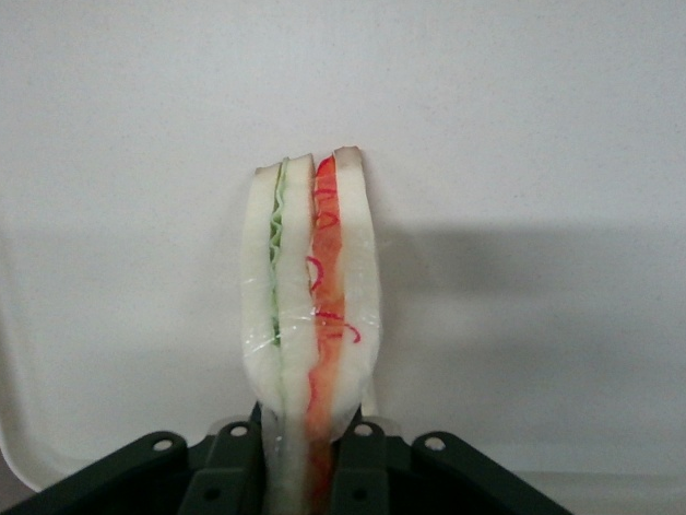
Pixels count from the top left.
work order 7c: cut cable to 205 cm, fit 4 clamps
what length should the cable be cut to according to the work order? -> the cable should be cut to 205 cm.
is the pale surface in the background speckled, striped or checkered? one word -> speckled
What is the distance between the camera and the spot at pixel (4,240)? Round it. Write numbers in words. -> twenty-one centimetres
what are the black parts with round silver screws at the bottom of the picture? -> the gripper's fingers
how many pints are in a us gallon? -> 8 pints
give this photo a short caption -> gripper holding a wrapped sandwich
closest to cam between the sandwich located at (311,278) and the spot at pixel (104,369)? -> the sandwich located at (311,278)
